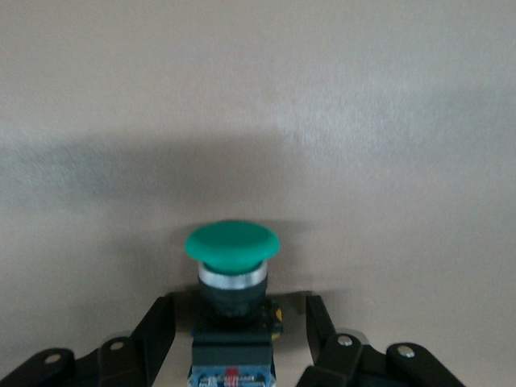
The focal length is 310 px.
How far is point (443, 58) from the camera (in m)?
0.140
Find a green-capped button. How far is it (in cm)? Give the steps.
Position in the image: (231, 247)
Edge pixels: (185, 247), (279, 247)
Span in the image = 279 − 185 = 94 px
Real span ≈ 4.0 cm
Distance = focal length × real span ÷ span in the image = 310 × 4.0 ÷ 94 = 13.2 cm
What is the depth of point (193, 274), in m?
0.152
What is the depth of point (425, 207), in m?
0.151
